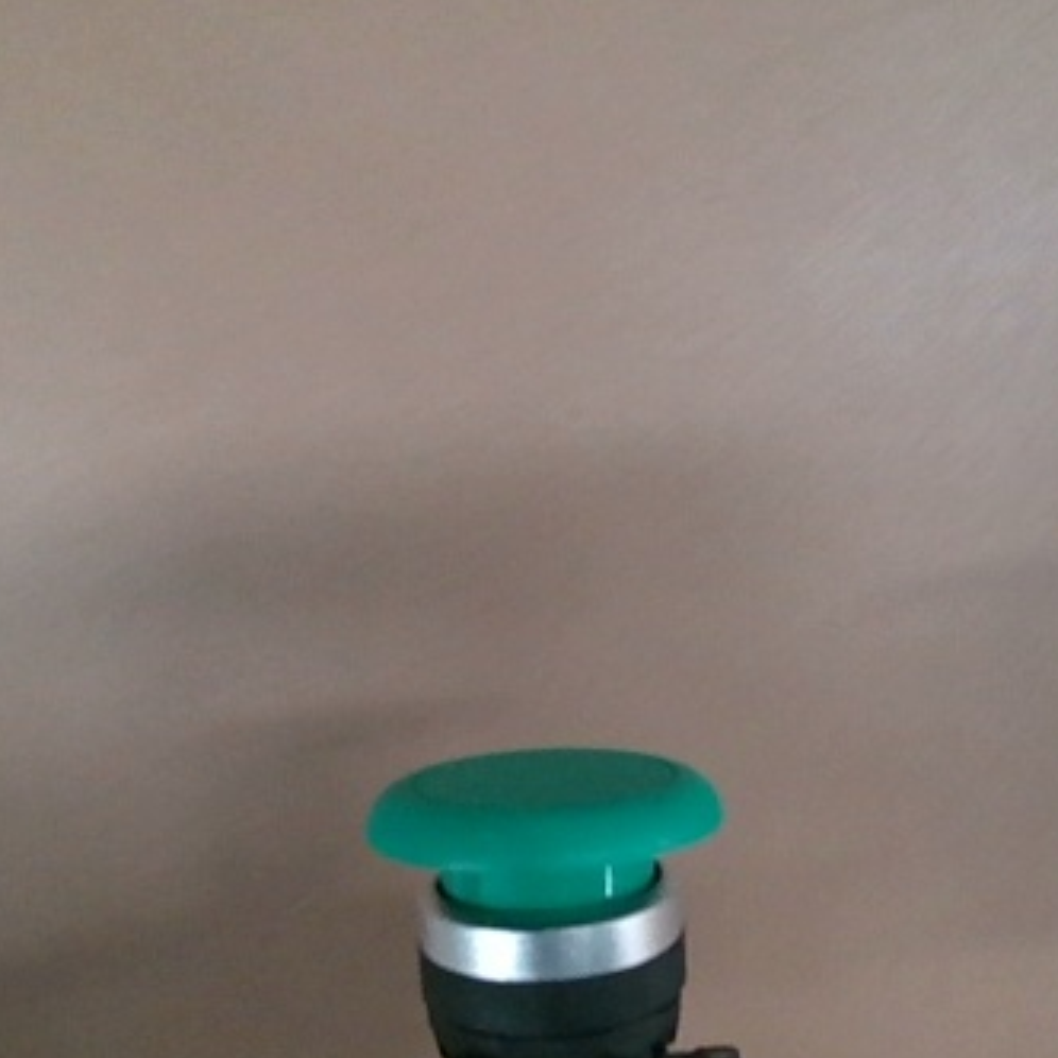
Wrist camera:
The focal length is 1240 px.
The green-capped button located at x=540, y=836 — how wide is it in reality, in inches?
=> 1.4
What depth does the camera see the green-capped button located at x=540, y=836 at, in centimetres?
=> 12.4
